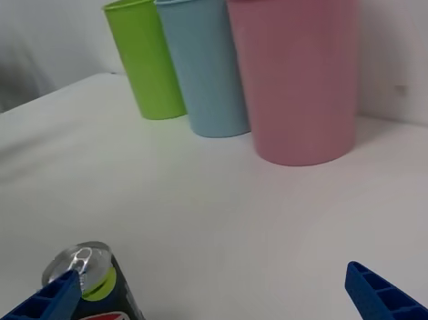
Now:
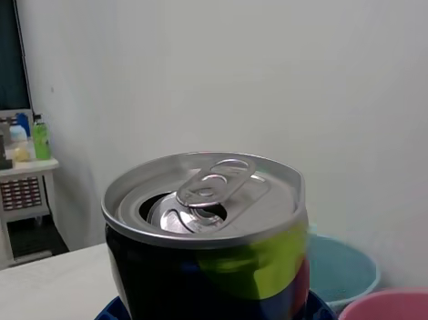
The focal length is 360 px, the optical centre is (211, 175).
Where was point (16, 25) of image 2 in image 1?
out of view
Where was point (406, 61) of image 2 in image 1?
out of view
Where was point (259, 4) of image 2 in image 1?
out of view
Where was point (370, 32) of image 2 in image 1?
out of view
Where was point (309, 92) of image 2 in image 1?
out of view
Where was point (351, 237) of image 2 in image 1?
out of view
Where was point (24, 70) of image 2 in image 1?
out of view
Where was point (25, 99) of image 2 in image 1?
out of view
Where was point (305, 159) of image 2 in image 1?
out of view
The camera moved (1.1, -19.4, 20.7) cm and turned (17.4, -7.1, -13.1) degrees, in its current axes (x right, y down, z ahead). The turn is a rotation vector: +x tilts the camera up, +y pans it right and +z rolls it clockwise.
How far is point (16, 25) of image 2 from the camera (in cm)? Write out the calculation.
Match in image 1: out of view, so can't triangulate
Estimated depth: about 289.2 cm
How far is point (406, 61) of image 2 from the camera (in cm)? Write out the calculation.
Match in image 1: out of view, so can't triangulate
Estimated depth: about 35.1 cm
